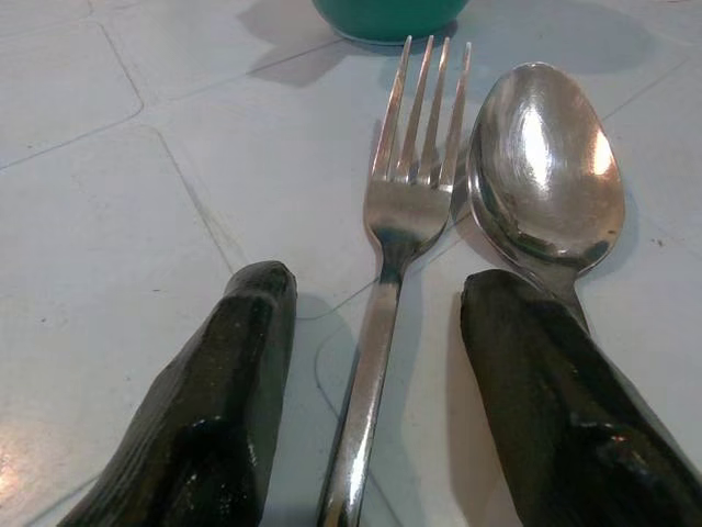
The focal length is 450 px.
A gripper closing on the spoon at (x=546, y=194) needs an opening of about 4 cm.
